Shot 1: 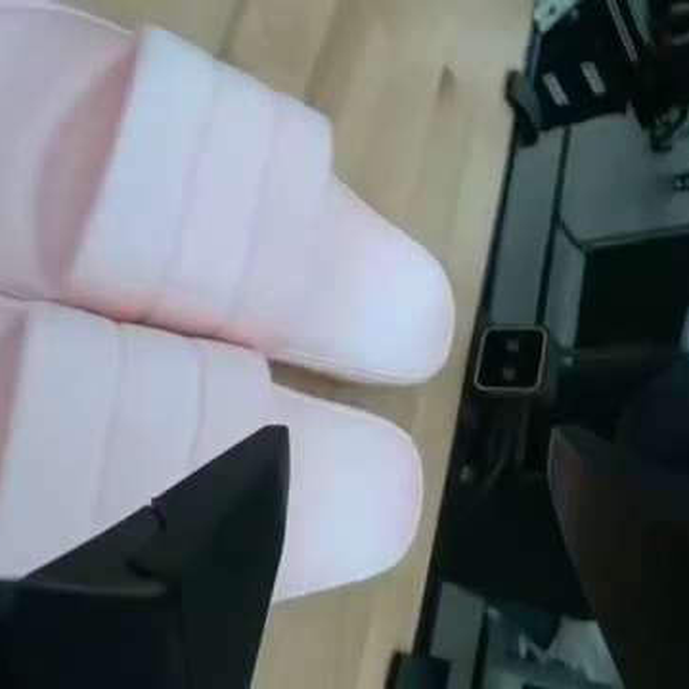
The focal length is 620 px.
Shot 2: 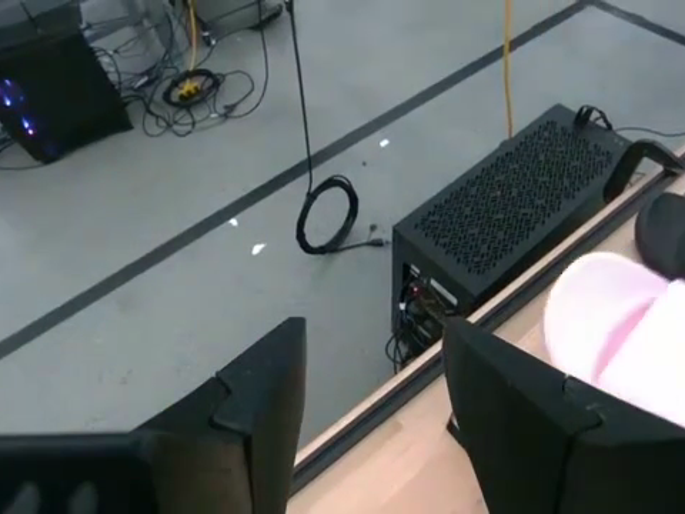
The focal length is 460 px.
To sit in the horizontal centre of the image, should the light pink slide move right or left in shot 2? left
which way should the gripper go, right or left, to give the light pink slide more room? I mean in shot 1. right
